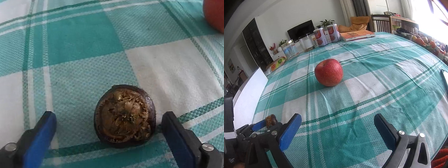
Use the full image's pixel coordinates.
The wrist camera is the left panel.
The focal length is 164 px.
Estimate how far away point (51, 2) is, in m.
0.21
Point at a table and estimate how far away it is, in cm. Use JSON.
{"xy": [83, 33], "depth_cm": 17.2}
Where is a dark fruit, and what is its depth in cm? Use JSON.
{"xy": [124, 116], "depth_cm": 9.5}
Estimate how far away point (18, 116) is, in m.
0.12
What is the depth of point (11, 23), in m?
0.19
